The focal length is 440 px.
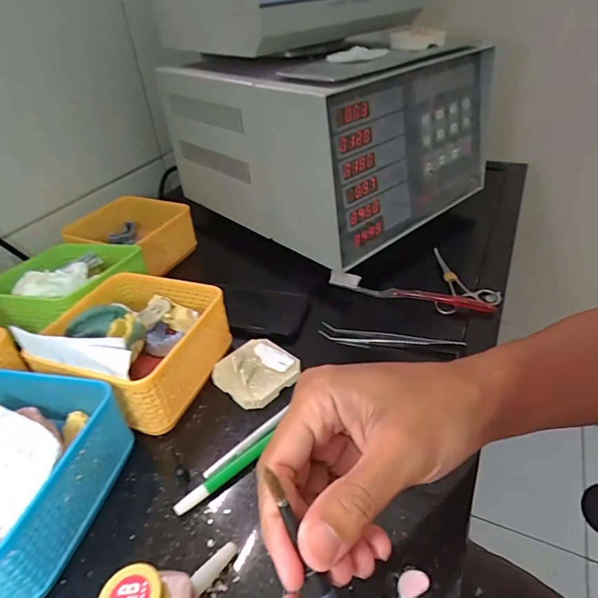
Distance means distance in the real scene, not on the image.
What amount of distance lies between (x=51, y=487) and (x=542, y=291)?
811 millimetres

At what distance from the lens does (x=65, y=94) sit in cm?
74.9

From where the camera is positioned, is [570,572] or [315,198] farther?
[570,572]

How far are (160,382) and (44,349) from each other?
93mm

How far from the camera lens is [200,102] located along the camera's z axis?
576 mm

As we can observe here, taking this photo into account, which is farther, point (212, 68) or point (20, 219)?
point (20, 219)

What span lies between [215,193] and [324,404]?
515 mm

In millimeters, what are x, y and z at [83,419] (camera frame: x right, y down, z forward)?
(-169, 95, 344)

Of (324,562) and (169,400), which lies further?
(169,400)

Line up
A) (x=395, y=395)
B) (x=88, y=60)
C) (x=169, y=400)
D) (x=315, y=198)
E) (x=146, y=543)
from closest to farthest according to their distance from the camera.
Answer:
(x=395, y=395) → (x=146, y=543) → (x=169, y=400) → (x=315, y=198) → (x=88, y=60)

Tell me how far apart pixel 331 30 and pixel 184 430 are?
50.5cm

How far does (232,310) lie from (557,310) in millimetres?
644

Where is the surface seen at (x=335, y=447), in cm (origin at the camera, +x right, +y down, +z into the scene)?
(1.8, 7.4, 21.7)

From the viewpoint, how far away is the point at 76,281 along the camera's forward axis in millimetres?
432

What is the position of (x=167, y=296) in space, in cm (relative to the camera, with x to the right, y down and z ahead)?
(-13.3, -0.2, 44.3)

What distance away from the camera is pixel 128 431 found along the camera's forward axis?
347mm

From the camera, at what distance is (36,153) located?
803 mm

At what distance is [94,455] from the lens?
30.3cm

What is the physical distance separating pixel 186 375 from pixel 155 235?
0.866ft

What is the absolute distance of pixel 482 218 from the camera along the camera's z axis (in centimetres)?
71.4

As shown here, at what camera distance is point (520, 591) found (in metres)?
0.467

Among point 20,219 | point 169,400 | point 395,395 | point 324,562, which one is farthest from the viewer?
point 20,219

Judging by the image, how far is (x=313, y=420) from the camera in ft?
0.639
